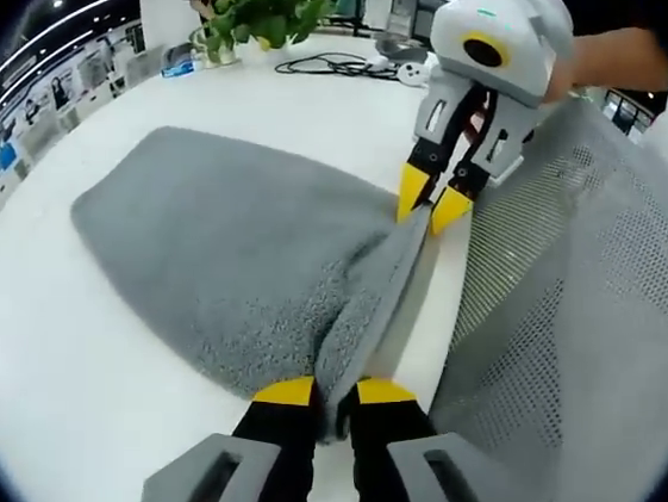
pixel column 164, row 389 z-depth ... 11 cm.
more distant: pixel column 455, row 330 or pixel column 307, row 317 ... Pixel column 455, row 330.
Euclidean pixel column 216, row 155–pixel column 307, row 317 ... 19 cm.
proximity winner pixel column 216, row 155 vs pixel column 236, row 419 ... Pixel column 236, row 419.
